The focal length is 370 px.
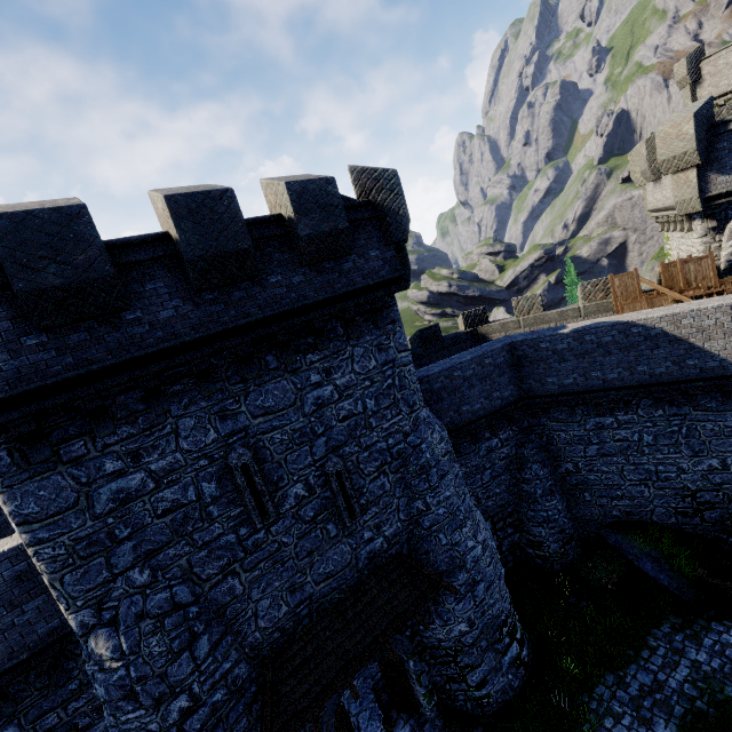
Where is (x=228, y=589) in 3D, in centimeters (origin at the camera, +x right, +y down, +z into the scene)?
(-322, 523, 855)

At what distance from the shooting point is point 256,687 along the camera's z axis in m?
8.82

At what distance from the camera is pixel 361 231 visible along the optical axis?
9773mm

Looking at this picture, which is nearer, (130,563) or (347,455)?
(130,563)

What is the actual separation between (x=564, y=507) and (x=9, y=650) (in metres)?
18.9

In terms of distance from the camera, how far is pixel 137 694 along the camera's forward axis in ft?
23.4

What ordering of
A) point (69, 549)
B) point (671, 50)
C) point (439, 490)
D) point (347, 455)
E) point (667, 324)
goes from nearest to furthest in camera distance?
1. point (69, 549)
2. point (347, 455)
3. point (439, 490)
4. point (667, 324)
5. point (671, 50)

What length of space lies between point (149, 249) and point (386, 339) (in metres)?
6.30

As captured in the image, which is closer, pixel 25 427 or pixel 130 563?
pixel 25 427

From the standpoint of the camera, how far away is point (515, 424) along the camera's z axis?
16219mm

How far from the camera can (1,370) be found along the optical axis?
5992 mm

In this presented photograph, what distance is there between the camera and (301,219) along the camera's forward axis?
826 centimetres

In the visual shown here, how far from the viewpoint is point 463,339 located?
19.4 m

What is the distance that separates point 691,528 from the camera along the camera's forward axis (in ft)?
50.1

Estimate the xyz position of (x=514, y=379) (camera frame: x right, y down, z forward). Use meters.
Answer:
(6.28, 0.56, 15.52)

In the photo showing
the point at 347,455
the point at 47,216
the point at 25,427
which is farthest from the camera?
the point at 347,455

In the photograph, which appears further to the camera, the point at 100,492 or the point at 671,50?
the point at 671,50

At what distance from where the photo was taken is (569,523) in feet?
53.6

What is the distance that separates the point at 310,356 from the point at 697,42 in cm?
11671

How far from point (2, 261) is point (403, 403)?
9.24m

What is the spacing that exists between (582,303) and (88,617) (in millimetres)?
20488

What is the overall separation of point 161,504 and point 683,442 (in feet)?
59.2

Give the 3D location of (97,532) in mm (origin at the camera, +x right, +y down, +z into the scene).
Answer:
(-5241, 3252, 7152)
